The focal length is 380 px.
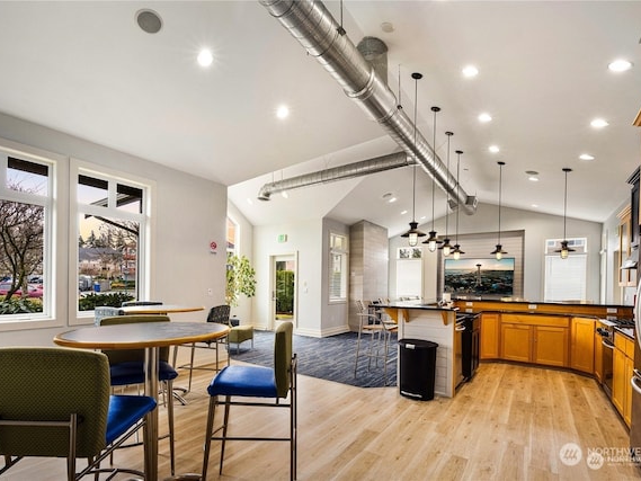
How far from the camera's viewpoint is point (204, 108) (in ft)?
13.4

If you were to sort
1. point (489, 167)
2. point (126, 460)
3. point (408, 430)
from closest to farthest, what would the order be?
point (126, 460) → point (408, 430) → point (489, 167)

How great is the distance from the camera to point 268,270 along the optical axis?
10019mm

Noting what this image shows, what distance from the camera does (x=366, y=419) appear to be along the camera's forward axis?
12.1 ft

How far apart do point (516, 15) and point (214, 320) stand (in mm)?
4692

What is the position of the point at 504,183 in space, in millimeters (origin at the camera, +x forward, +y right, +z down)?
(7830, 3725, -1168)

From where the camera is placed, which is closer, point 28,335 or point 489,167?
point 28,335

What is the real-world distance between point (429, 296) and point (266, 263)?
5182mm

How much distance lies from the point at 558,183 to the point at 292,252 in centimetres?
582

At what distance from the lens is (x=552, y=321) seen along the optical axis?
19.1ft

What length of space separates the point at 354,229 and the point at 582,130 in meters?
6.43

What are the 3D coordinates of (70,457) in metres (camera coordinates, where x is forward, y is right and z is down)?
(1.49, -1.00, 0.87)

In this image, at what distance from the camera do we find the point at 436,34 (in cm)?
303

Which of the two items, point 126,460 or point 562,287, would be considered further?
point 562,287

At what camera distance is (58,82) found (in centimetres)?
339

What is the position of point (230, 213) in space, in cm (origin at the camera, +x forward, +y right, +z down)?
(965, -231, -69)

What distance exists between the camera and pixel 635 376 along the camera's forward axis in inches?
109

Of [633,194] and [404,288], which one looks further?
[404,288]

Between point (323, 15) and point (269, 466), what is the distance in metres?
3.16

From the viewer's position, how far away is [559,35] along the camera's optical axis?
272 centimetres

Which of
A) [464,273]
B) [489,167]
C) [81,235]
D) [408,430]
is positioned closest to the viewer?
[408,430]

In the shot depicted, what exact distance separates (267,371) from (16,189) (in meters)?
3.32

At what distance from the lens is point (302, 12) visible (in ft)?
7.91
